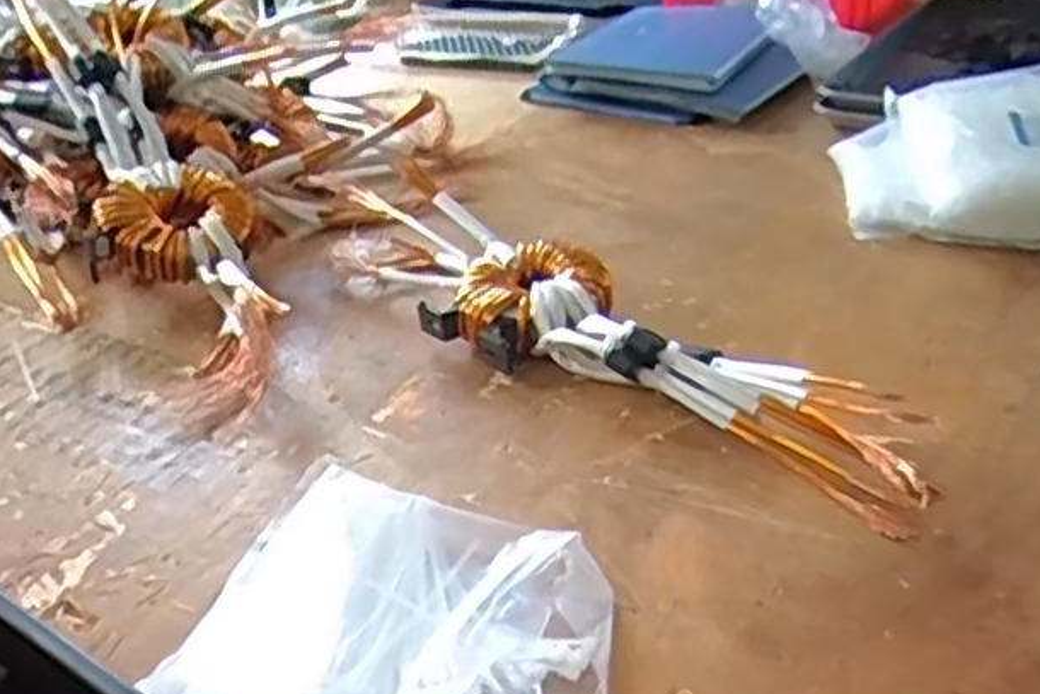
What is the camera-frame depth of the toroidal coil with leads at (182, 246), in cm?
77.8
